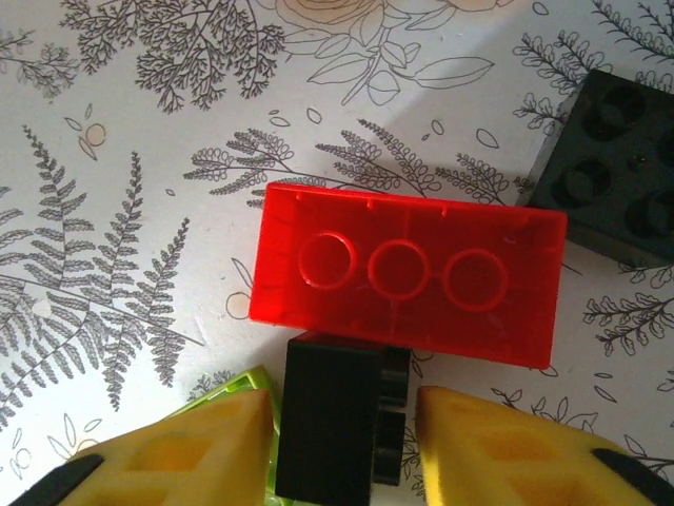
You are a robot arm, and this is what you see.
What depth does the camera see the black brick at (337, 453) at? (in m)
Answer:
0.079
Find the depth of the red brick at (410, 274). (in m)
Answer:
0.089
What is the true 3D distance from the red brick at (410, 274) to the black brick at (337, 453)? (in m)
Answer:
0.039
